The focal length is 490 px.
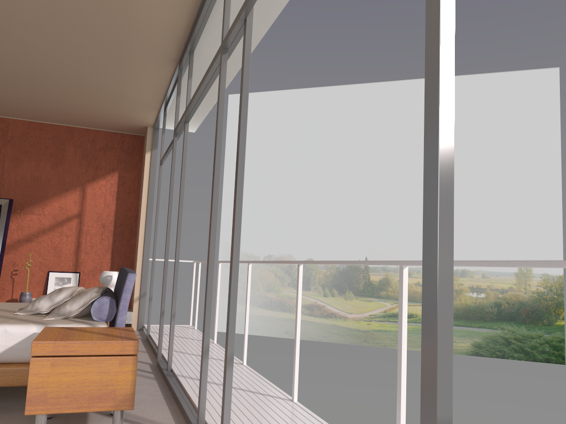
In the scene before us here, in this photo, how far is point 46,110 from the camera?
7.16m

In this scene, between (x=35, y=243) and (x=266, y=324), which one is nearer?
(x=35, y=243)

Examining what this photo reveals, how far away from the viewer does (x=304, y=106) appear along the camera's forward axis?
25.2 m

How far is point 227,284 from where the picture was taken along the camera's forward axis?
83.4ft

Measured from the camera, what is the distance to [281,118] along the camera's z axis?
2557 centimetres

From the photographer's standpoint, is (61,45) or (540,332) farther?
(540,332)

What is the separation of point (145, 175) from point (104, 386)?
207 inches

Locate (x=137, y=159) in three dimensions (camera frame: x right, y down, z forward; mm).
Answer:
(-2433, -873, 8188)

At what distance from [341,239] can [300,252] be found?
2188 mm

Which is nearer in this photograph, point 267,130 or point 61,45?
point 61,45

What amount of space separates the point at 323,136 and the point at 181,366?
21.0 metres

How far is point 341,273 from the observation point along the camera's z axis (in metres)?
23.5

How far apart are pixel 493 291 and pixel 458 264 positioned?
21.2m

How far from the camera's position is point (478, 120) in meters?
22.3

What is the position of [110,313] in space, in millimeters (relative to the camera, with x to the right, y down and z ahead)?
(-1288, 756, 3654)

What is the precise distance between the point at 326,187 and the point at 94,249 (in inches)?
683

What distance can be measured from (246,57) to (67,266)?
616cm

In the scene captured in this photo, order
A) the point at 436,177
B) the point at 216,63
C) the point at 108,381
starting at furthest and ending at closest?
the point at 216,63 > the point at 108,381 > the point at 436,177

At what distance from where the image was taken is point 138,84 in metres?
5.94

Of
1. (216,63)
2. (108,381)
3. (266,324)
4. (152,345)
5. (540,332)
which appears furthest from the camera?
(266,324)

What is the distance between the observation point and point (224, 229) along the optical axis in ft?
84.9

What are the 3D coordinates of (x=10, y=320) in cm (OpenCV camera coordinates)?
(-192, 76, 344)

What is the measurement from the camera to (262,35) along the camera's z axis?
455 cm
